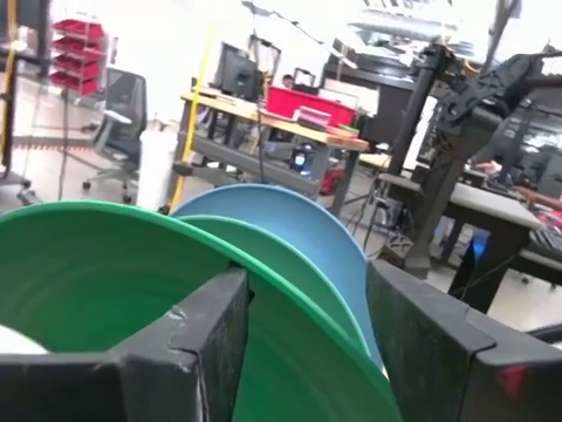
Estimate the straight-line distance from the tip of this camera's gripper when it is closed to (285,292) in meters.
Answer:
0.016

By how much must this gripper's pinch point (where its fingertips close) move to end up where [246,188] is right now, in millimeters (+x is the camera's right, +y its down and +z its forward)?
(-42, -42, 255)

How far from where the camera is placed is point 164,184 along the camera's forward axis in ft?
9.882

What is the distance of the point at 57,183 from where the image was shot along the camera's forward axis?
2.971 metres

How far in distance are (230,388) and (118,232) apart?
0.280ft

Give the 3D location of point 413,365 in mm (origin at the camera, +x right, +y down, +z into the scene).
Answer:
(28, 32, 79)

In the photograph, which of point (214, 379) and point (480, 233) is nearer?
point (214, 379)

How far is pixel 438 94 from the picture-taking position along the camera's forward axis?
1.160 m

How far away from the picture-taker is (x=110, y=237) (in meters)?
0.144

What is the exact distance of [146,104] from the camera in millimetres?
3139

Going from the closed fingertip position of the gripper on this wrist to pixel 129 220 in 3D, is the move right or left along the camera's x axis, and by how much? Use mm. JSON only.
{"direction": "left", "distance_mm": 64}

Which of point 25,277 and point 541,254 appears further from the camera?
point 541,254

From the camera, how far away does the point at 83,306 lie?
161 millimetres

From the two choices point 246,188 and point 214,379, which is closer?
point 214,379

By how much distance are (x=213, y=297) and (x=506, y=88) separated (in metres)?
0.552

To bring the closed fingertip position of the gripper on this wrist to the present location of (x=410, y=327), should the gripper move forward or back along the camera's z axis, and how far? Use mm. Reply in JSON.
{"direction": "back", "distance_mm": 30}

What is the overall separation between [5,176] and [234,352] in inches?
120.88

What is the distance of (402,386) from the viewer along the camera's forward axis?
0.277ft

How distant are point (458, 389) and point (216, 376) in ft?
0.135

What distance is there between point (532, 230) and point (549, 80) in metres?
0.689

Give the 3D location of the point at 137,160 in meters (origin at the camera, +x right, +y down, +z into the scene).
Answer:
(-1.163, -0.411, 3.049)

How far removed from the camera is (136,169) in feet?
10.315

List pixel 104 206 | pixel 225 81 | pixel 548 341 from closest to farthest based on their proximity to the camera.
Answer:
pixel 104 206, pixel 548 341, pixel 225 81

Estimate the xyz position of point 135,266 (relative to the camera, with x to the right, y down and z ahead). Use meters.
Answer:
(-0.058, 0.022, 0.148)

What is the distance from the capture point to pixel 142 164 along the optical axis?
9.682 feet

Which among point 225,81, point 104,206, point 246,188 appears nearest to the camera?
point 104,206
